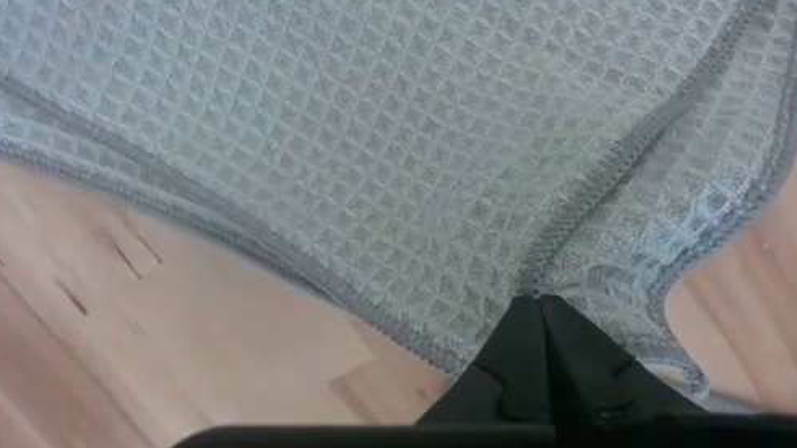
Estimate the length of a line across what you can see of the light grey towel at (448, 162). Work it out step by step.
Real size ≈ 25.6 cm
Opposite edges: (23, 162), (788, 162)
Apparent size = 788 − 23 = 765 px
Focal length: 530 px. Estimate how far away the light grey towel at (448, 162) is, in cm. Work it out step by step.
Depth = focal length × real size / apparent size = 530 × 25.6 / 765 = 17.7 cm
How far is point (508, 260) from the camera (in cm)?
17.4
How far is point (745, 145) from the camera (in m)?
0.17
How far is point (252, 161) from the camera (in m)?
0.17
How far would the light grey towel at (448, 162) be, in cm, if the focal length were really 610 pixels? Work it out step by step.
Depth = focal length × real size / apparent size = 610 × 25.6 / 765 = 20.4 cm
